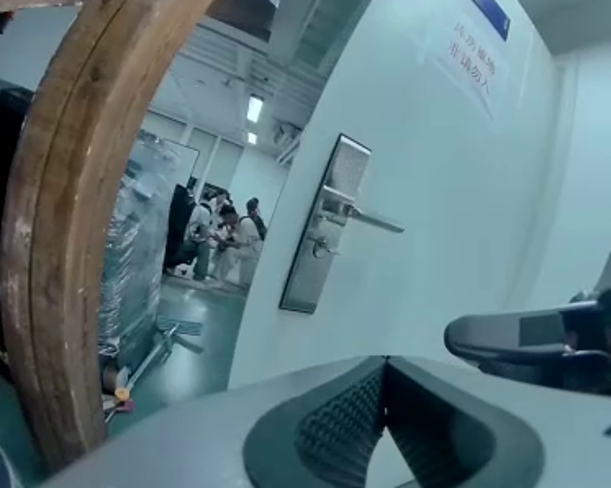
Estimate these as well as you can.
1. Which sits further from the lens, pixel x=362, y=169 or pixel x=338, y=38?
pixel x=338, y=38
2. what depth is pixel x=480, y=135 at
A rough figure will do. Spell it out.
twenty inches
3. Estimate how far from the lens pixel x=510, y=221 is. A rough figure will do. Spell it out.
twenty-four inches
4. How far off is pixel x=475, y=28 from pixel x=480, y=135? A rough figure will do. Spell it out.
thirteen inches
